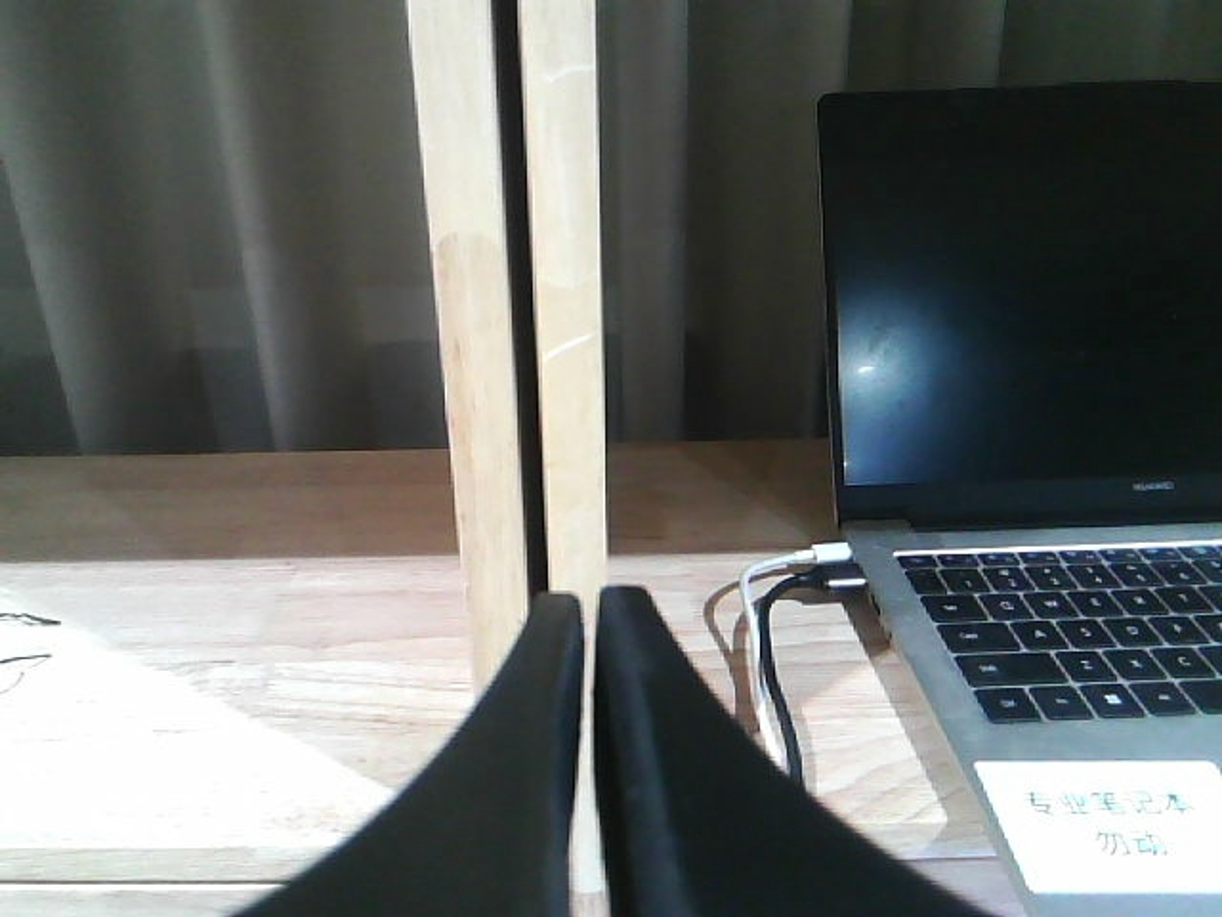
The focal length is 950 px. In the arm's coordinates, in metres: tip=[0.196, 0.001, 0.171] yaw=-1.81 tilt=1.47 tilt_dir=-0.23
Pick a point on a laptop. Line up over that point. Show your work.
Laptop: at (1024, 237)
Where the gripper would land: below the image
Error right in the image: about 0.215 m
Error up in the image: about 0.362 m
Image right, in the arm's axes = (cos(yaw), sin(yaw)) = (cos(-1.81), sin(-1.81)) = (-0.237, -0.972)
Image up, in the arm's axes = (-sin(yaw), cos(yaw)) = (0.972, -0.237)
Move = error right * image right + error up * image up = 0.215 * (-0.237, -0.972) + 0.362 * (0.972, -0.237) = (0.301, -0.295) m
New position = tip + move = (0.196, 0.001) + (0.301, -0.295) = (0.497, -0.294) m
Length of the move = sqrt(0.301^2 + (-0.295)^2) = 0.421 m
Lined up before moving (within 0.02 m)? 0.421 >= 0.02, so no
